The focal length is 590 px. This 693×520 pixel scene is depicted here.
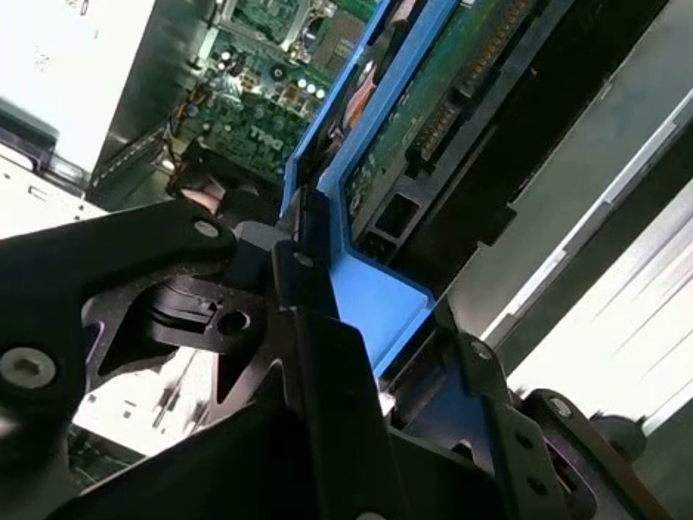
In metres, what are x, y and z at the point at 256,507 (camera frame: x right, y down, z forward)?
(-0.011, 0.030, 0.069)

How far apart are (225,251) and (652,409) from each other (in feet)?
1.87

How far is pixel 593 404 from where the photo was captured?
0.56m

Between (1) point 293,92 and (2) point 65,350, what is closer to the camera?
(2) point 65,350

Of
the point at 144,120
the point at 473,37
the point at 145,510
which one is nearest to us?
the point at 145,510

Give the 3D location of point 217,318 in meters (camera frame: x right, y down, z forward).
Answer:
(-0.025, 0.011, 0.112)

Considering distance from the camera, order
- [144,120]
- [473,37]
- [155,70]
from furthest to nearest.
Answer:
[144,120] → [155,70] → [473,37]

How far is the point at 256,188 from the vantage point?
0.39 meters

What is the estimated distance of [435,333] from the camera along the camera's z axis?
13.7 centimetres

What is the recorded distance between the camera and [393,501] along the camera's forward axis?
70 mm

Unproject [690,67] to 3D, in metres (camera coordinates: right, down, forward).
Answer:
(0.180, -0.101, 0.318)

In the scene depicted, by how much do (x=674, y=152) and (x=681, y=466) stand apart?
67.89 inches

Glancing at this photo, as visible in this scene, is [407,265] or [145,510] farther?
[407,265]

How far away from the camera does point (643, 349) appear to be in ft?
1.75

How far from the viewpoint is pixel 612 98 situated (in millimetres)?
390

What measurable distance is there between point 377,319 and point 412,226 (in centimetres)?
2.4

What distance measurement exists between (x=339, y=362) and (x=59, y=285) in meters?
0.04

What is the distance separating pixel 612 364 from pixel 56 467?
55.5 cm

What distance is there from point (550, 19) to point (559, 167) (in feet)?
1.00

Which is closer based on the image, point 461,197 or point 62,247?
point 62,247

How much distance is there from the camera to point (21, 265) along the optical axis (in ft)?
0.26

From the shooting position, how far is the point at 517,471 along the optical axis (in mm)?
88

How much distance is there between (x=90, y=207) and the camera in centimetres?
30.2
